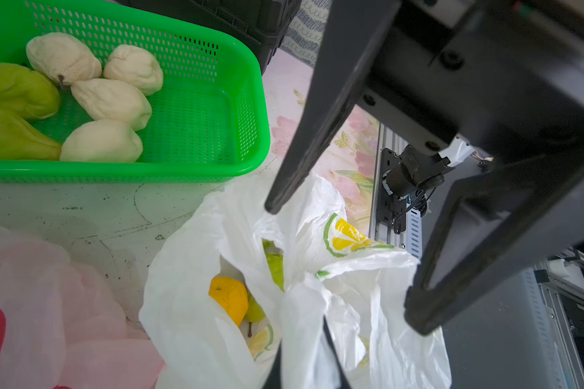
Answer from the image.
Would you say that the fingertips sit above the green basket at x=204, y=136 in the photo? no
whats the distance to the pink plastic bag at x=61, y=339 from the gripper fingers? about 24.7 cm
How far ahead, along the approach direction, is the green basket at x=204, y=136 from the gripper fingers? about 33.6 cm
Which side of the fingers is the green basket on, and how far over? left: 18.2 cm
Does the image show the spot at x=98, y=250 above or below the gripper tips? above
